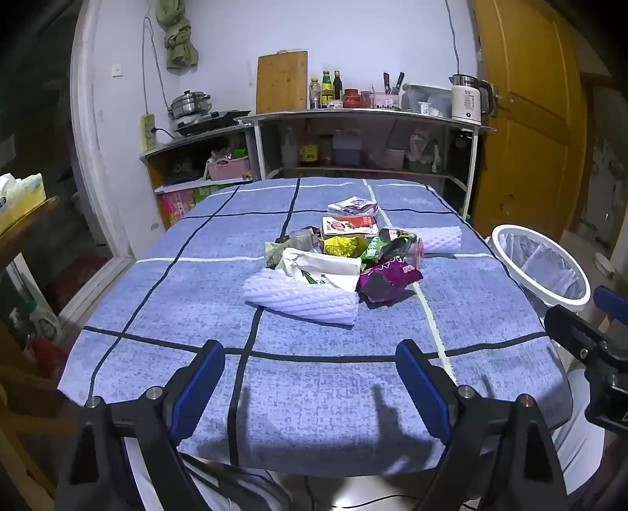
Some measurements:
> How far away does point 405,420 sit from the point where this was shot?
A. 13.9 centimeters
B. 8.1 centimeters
A.
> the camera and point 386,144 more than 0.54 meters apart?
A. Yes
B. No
A.
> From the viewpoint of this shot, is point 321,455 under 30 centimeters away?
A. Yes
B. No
A.
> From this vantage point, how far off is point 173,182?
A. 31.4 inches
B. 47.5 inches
B.
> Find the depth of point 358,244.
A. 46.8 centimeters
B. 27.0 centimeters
B.
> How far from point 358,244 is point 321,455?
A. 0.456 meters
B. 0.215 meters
B.
